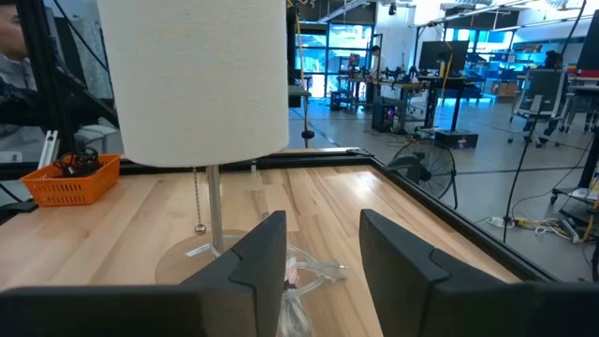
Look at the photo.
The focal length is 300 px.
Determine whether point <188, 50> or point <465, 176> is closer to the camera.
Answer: point <188, 50>
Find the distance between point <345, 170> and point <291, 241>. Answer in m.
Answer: 0.348
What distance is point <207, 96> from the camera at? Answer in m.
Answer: 0.222
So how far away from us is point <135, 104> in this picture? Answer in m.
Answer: 0.224
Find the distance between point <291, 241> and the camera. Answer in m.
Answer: 0.454
